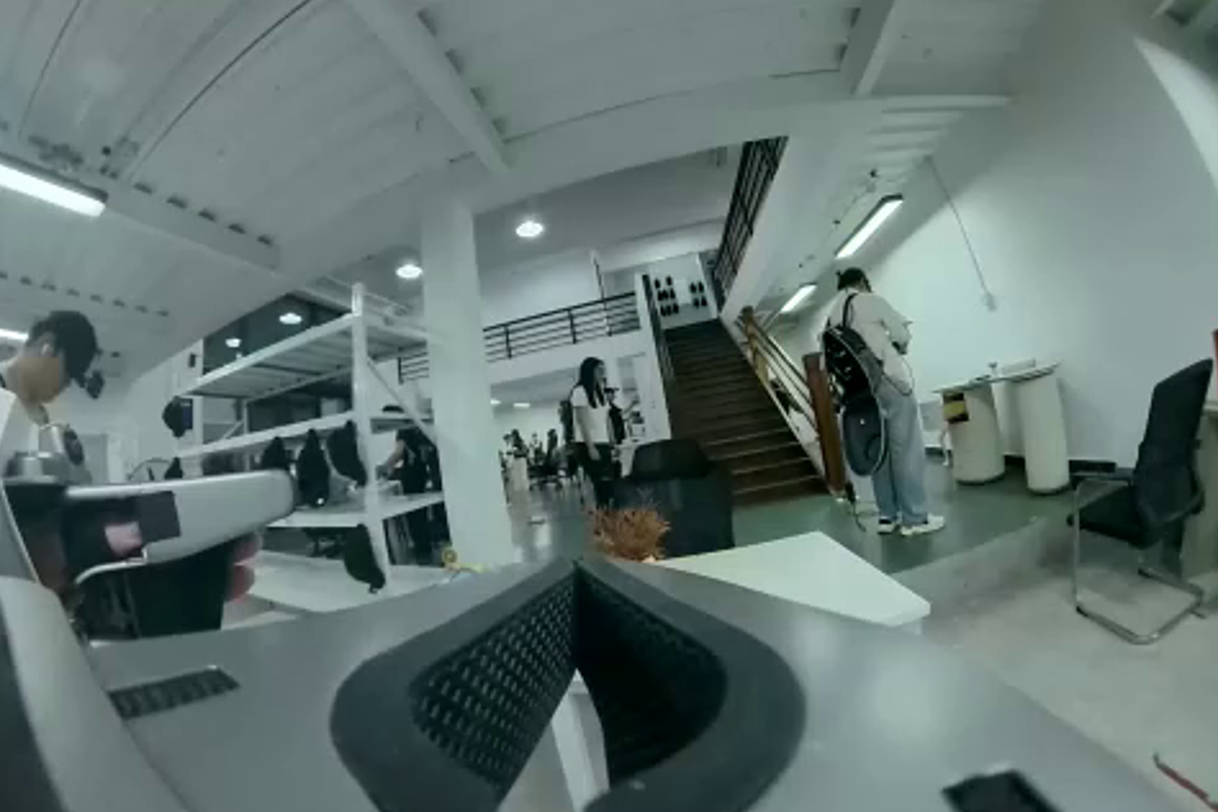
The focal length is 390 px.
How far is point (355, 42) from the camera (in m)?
1.150
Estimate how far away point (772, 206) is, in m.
3.248
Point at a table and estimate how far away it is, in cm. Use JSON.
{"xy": [800, 574], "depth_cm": 85.5}
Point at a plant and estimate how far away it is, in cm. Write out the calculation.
Pixel: (633, 530)
Opposite edges: (592, 534), (666, 534)
Size in the image = 666 - 592 = 74 px
True size: about 20.0 cm
Distance from the camera = focal length * true size / size in the image = 390 * 20.0 / 74 = 105.4 cm
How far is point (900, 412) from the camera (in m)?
1.755
